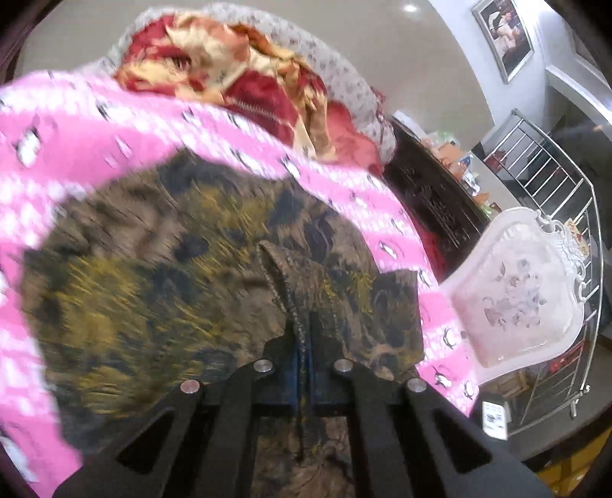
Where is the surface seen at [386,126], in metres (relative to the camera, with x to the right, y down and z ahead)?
(0.431, -0.668, 1.021)

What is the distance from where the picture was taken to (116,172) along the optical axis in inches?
6.25

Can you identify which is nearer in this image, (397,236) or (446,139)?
(397,236)

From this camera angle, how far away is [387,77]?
3.276 feet

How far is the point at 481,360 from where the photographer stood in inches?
20.74

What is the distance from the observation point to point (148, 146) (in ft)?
0.596

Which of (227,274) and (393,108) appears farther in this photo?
(393,108)

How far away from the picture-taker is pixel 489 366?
1.638ft

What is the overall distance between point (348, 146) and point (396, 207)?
0.392 metres

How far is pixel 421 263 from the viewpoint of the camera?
0.490 meters

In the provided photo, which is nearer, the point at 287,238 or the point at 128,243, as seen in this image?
the point at 128,243

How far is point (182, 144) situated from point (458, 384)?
1.966 ft

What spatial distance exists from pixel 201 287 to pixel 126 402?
0.377 ft

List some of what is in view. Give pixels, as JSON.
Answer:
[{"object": "garment", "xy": [283, 276]}, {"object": "metal rack", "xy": [555, 184]}, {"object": "white ornate chair", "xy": [513, 291]}]

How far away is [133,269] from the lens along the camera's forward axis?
0.150 meters

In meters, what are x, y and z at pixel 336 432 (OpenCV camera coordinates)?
(0.031, 0.163, 0.173)

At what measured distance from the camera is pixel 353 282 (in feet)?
0.981

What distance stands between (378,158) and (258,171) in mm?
841
